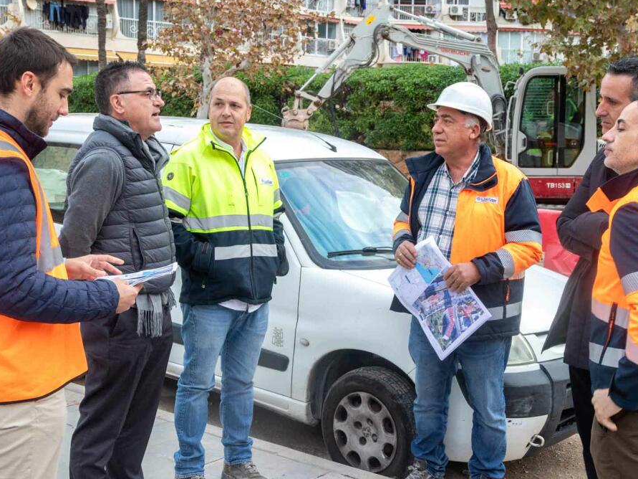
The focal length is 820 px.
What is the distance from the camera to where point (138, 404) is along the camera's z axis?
11.8ft

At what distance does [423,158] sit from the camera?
166 inches

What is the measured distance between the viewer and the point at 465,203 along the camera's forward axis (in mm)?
3938

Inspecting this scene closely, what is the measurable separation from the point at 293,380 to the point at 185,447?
2.86 feet

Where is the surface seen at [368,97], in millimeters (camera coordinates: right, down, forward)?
(1102, -3168, 18154)

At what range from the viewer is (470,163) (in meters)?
4.08

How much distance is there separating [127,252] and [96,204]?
249mm

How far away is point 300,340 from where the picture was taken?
4596 mm

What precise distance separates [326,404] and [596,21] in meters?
9.70

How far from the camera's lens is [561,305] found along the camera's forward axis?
3277 millimetres

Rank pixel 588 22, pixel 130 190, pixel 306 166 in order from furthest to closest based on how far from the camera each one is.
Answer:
pixel 588 22 → pixel 306 166 → pixel 130 190

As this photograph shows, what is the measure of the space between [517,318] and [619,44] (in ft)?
31.8

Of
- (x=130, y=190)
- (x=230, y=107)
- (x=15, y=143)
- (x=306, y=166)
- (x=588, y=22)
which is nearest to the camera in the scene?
(x=15, y=143)

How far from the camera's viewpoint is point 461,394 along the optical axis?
161 inches

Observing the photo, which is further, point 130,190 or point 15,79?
point 130,190

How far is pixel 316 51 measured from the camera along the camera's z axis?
188 feet

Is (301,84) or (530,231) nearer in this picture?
(530,231)

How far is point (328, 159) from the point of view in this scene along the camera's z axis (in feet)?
17.2

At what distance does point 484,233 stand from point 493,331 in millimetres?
473

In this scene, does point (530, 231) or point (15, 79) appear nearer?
point (15, 79)

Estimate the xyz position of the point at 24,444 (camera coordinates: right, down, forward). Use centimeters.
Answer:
(-89, 62, 248)

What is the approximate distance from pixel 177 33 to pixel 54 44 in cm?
1485

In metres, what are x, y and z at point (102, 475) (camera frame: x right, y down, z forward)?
(-0.91, 0.99, 3.43)
